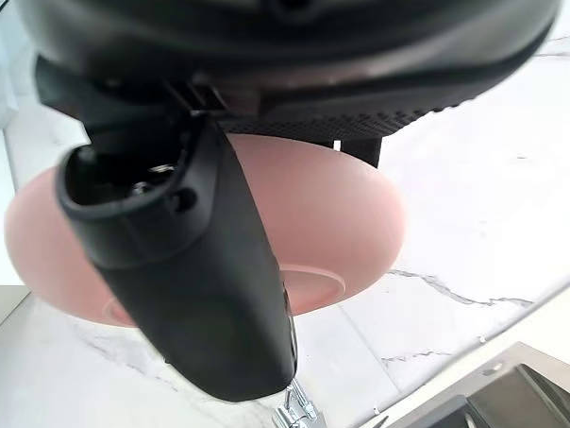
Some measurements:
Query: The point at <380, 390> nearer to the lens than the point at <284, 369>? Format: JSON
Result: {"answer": false}
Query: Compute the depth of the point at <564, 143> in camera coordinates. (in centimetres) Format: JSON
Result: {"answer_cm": 43.9}
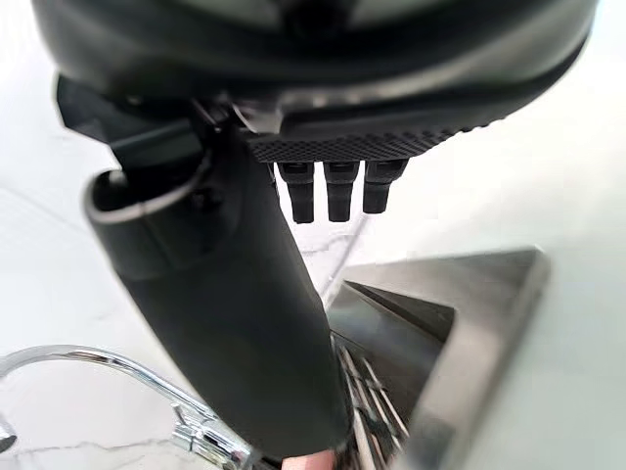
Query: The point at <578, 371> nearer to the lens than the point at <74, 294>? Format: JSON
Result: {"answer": true}
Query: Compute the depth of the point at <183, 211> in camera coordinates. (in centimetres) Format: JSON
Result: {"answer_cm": 5.0}
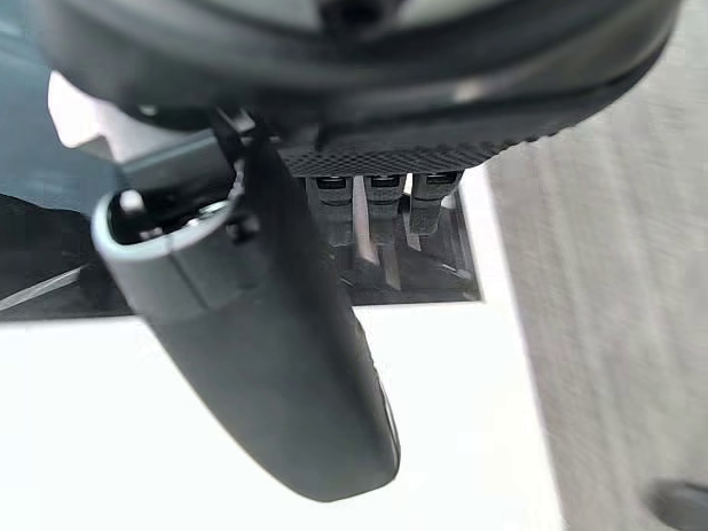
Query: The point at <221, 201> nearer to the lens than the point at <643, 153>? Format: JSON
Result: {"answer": true}
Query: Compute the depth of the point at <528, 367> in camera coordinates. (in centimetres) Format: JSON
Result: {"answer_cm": 54.6}
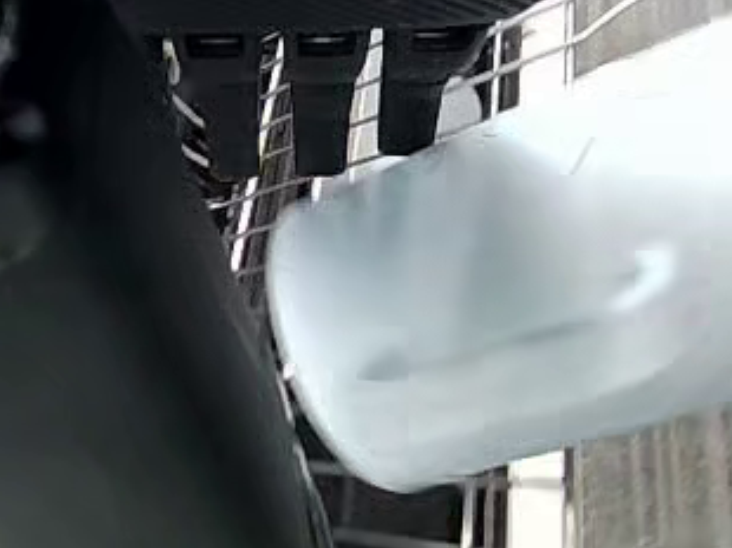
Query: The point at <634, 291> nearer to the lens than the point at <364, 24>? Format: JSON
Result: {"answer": false}
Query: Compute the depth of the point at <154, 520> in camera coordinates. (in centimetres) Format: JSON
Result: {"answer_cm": 6.6}
